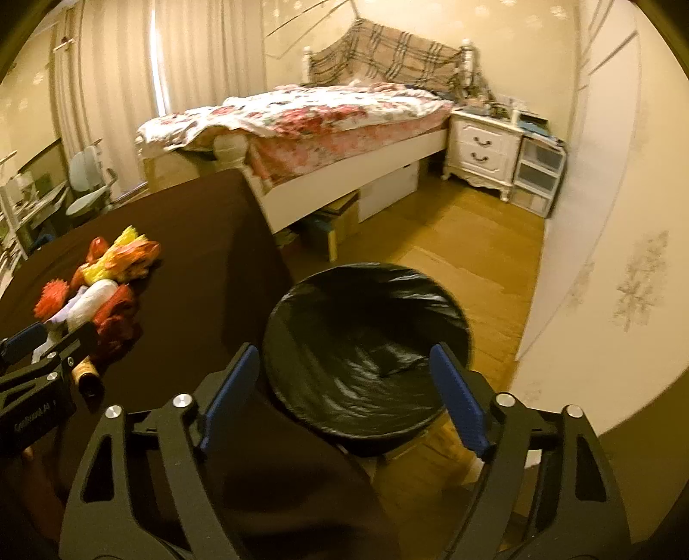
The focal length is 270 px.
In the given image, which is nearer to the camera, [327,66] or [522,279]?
[522,279]

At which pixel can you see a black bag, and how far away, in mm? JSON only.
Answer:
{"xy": [366, 340], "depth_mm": 441}

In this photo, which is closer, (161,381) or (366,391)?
(161,381)

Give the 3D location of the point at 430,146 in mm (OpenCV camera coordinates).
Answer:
(559, -865, 1528)

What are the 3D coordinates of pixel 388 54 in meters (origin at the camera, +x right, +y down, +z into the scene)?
(0.375, -1.963, 1.701)

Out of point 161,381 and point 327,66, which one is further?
point 327,66

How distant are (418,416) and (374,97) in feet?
4.785

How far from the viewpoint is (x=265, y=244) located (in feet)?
1.432

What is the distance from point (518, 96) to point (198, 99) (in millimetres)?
3091

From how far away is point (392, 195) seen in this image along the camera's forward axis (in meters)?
1.472

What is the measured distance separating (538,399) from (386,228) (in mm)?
1096

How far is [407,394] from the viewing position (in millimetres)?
310

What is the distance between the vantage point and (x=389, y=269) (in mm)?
408

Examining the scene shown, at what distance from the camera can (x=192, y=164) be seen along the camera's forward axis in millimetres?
799

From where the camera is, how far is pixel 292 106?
32.26 inches

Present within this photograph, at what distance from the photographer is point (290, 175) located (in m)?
0.819

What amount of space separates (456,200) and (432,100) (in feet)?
2.316

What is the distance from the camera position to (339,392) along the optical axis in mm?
327
